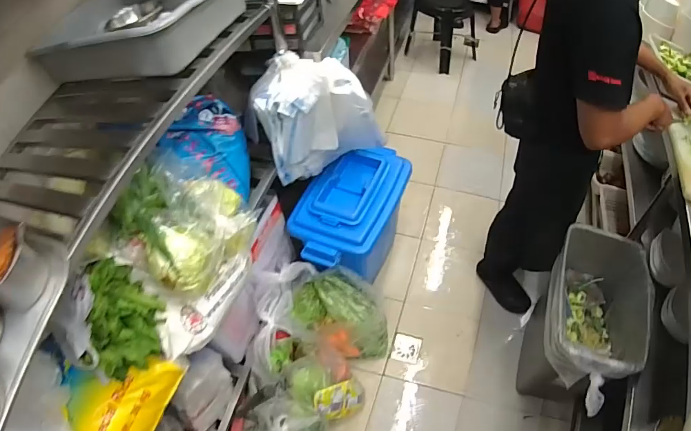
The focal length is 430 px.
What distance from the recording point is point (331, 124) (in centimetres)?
118.5

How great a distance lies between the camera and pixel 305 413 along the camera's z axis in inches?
46.27

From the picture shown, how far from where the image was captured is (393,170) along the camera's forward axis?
135.9 centimetres

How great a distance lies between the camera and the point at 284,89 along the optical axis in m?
1.049

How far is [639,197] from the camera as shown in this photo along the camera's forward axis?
1150mm

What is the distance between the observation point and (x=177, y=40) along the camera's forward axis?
2.507ft

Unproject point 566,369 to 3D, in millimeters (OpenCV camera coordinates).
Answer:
(559, 359, 908)

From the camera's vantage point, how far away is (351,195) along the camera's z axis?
4.208 feet

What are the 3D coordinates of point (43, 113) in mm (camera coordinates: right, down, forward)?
(-727, -297, 835)

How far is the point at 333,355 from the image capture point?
129.7 cm

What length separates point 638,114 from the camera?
67.8 cm

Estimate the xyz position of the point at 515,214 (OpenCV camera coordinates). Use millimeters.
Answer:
(492, -19, 1170)
